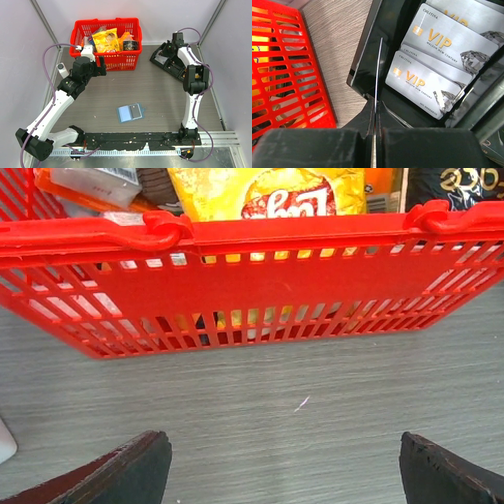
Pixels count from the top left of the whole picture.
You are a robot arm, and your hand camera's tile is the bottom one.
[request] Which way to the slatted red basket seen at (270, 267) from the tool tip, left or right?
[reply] left
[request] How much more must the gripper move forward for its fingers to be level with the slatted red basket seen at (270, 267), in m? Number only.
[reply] 0.159
